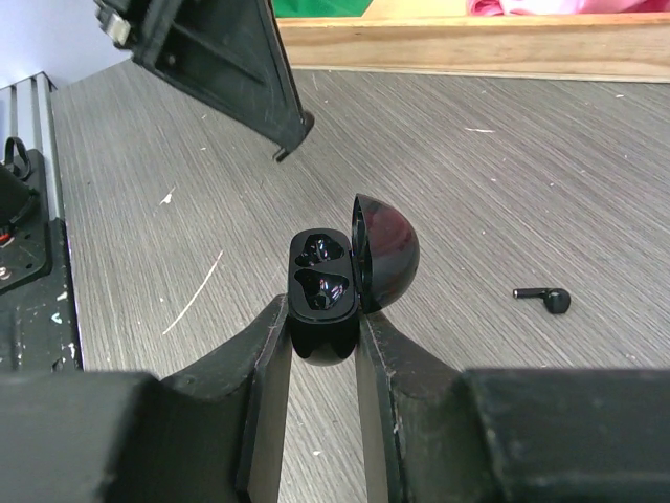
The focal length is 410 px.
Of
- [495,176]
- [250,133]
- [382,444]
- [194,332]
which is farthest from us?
[250,133]

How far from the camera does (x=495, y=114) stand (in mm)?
368

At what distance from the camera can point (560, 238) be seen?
28.5 cm

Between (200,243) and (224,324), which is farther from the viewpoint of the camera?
(200,243)

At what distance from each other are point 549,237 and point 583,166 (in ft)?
0.26

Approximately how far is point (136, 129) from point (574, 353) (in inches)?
18.59

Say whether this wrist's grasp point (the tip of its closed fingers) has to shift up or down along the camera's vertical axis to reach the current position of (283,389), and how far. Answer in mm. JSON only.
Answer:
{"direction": "down", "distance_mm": 21}

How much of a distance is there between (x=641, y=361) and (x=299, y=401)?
201 millimetres

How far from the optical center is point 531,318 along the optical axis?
25.7 cm

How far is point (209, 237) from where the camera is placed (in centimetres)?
34.8

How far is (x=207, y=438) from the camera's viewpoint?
0.171 feet

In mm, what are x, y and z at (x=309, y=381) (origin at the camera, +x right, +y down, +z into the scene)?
(-13, 79, 260)

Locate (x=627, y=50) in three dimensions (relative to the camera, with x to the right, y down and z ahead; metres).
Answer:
(0.249, -0.172, 0.340)

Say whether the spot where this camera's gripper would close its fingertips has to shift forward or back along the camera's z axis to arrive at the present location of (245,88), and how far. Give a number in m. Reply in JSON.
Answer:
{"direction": "forward", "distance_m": 0.053}

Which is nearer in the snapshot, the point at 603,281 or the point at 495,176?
the point at 603,281

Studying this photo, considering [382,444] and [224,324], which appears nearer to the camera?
[382,444]

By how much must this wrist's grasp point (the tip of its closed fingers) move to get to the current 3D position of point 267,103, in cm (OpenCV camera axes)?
(-2.9, -9.5, 5.7)

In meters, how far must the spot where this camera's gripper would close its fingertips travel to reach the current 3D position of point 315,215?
0.20

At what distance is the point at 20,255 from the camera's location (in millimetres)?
365

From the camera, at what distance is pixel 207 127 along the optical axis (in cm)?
44.0

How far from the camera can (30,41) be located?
1.846 ft

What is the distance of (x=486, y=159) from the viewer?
33.9 centimetres

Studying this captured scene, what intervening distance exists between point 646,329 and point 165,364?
306mm

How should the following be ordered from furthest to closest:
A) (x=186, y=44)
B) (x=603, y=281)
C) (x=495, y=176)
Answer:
(x=495, y=176), (x=603, y=281), (x=186, y=44)

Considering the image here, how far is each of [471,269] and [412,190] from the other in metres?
0.09

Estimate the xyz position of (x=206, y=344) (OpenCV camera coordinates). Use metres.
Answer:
(-0.086, 0.062, 0.289)

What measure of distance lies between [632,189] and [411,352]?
0.30m
